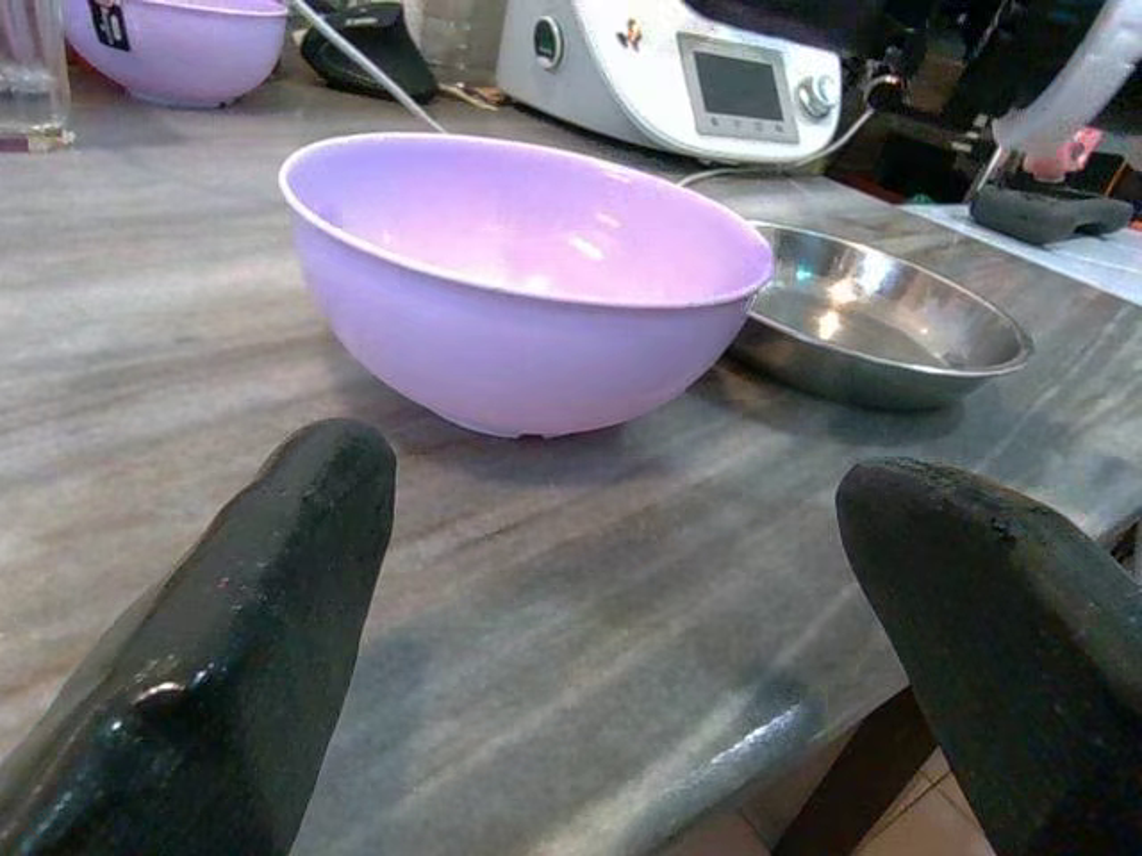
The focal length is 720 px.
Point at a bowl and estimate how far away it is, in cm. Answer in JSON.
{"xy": [609, 325], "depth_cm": 16.4}
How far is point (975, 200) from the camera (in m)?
0.698
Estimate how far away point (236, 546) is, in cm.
6.5
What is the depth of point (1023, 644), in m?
0.067
